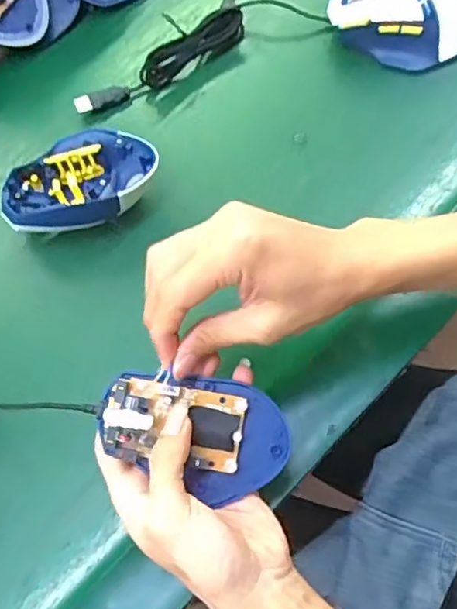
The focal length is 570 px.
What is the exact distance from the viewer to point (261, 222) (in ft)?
1.013

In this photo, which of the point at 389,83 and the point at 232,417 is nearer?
the point at 232,417

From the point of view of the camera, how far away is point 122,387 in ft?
1.081

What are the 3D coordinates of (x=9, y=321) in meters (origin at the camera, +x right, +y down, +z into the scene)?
(-0.169, 0.015, 0.447)

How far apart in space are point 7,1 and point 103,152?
16.6 centimetres

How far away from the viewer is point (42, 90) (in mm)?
523

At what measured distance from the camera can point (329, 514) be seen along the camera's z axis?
55.2 cm

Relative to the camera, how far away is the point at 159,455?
0.308m

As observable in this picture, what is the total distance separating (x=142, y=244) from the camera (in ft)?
1.521

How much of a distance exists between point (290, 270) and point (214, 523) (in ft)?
0.458

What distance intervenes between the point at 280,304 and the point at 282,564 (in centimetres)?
14.7

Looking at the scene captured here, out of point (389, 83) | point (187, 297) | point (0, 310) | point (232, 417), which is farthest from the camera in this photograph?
point (389, 83)

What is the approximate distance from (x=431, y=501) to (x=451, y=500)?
0.054 feet

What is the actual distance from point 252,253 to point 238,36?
12.53 inches

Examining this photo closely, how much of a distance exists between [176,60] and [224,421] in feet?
1.065

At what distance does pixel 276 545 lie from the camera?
0.317 m

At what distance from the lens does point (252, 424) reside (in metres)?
0.332

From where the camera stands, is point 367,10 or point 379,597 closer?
point 379,597

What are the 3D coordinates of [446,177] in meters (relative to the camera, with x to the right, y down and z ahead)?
(0.170, -0.097, 0.459)

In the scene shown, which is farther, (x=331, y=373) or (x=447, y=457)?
(x=447, y=457)

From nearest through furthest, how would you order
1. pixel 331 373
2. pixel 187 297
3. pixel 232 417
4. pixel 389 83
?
pixel 187 297
pixel 232 417
pixel 331 373
pixel 389 83

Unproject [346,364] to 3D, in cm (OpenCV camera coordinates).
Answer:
(8.5, 4.4, 41.1)

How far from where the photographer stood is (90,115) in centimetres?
50.6
